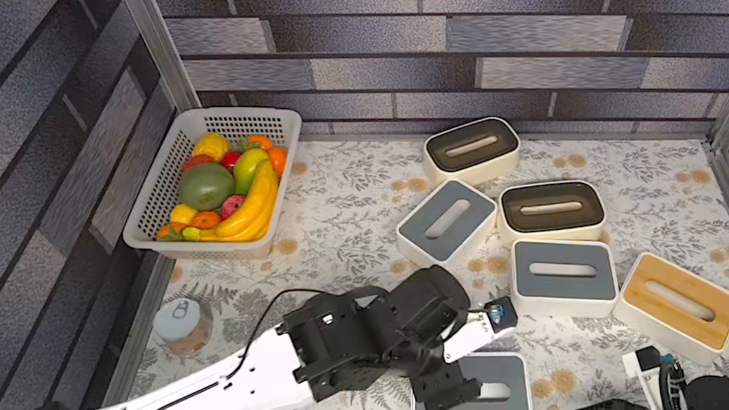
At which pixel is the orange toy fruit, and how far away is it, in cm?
(277, 156), 111.2 cm
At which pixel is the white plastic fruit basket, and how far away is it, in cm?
(213, 184), 104.1 cm
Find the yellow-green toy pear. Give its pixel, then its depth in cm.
(247, 161), 107.6 cm
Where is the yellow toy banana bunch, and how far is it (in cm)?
(249, 223), 97.6 cm
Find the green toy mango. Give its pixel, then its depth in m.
(206, 186), 1.030 m
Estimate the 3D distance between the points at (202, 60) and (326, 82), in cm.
25.4
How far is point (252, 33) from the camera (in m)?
1.072
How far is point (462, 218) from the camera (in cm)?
103.6
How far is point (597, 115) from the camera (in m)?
1.245
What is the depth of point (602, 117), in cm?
124.8
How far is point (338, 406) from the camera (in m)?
0.860
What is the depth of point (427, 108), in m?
1.222
